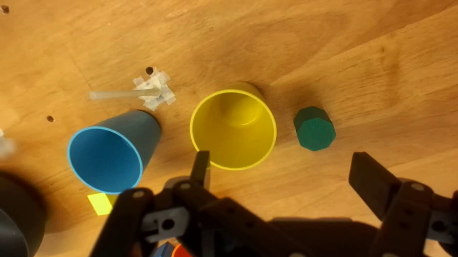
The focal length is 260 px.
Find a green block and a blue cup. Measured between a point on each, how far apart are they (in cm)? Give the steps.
Green block: at (315, 131), depth ≈ 27.0 cm
Blue cup: at (112, 146), depth ≈ 32.5 cm
Difference in the image plane ≈ 23.5 cm
Depth difference = 32.5 − 27.0 = 5.5 cm
Total distance = √(difference in the image plane² + depth difference²) = √(23.5² + 5.5²) = 24.1 cm
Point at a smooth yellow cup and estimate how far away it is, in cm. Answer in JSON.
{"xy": [233, 127], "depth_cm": 31.0}
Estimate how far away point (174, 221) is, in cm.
11.5
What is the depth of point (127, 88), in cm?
31.9
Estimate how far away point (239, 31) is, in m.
0.279
